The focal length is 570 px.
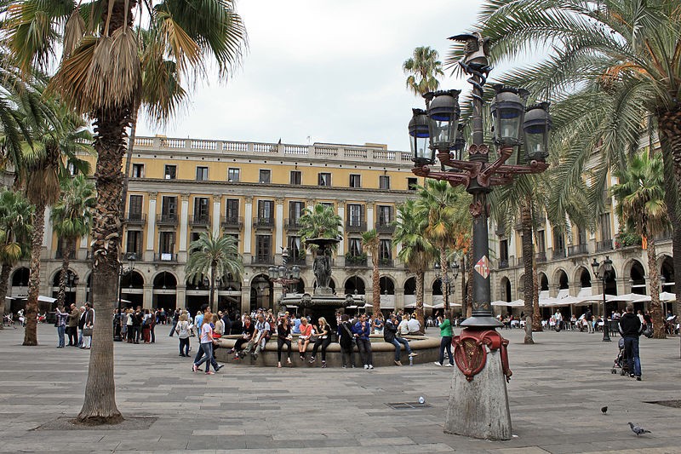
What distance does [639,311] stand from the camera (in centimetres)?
3725

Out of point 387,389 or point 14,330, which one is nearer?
point 387,389

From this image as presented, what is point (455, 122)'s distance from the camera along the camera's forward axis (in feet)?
24.4

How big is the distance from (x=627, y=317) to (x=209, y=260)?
35.7 m

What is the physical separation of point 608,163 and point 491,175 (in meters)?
6.16

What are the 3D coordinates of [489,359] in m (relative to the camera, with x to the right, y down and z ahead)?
(1.77, 1.57, 6.79)

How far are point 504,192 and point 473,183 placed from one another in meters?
4.84

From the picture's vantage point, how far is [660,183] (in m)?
26.8

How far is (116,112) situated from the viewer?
8.10m

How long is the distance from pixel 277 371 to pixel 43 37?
30.3 feet

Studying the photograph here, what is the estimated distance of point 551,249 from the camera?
4747cm

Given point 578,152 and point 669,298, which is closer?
point 578,152

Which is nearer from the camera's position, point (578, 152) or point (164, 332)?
point (578, 152)

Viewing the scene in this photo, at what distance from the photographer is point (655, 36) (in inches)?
386

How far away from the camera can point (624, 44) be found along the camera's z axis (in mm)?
11320

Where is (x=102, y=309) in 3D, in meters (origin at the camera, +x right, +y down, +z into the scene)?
(-3.18, 1.10, 7.69)

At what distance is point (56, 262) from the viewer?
49.2 metres

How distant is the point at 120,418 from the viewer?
7.73m

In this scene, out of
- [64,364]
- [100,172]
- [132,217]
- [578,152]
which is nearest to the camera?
[100,172]

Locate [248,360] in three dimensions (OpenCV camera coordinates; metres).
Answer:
(-2.61, 3.77, 16.22)

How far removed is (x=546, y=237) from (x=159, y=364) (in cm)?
3968

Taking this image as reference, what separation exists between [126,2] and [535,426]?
8.03m

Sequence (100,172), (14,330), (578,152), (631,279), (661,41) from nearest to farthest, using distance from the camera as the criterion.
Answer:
(100,172) → (661,41) → (578,152) → (14,330) → (631,279)
